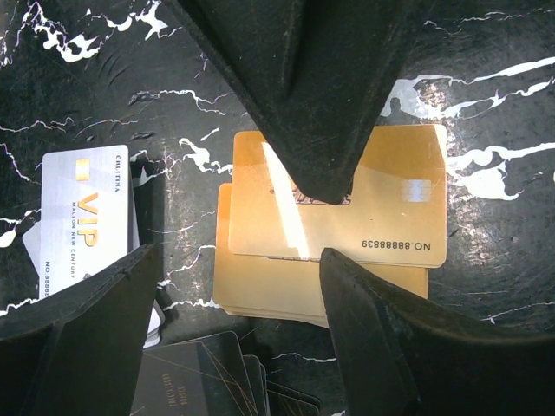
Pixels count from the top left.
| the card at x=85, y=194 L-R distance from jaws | 7.8 cm left |
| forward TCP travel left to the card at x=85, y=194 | 4.6 cm |
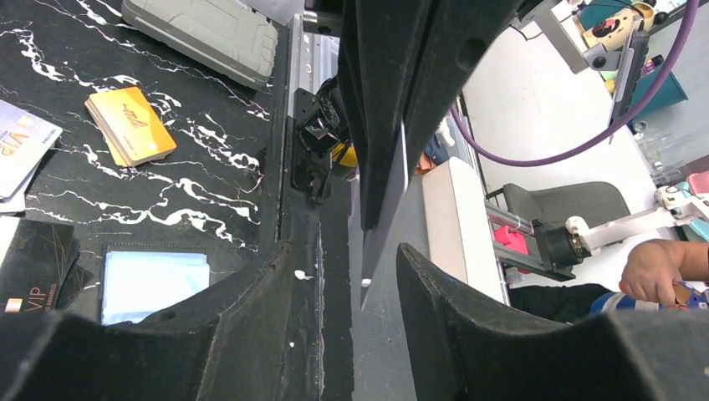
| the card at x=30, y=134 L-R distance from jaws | 29.8 cm left |
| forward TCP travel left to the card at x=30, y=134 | 18.5 cm |
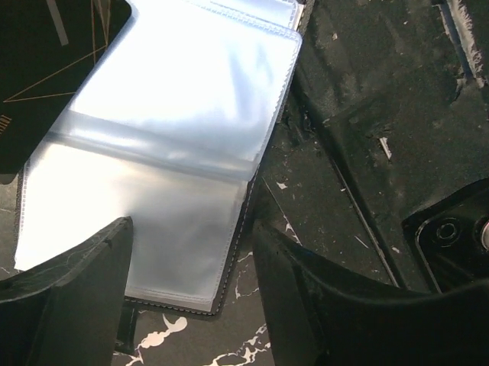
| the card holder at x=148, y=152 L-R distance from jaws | 1.7 cm left |
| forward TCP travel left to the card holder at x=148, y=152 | 1.7 cm |
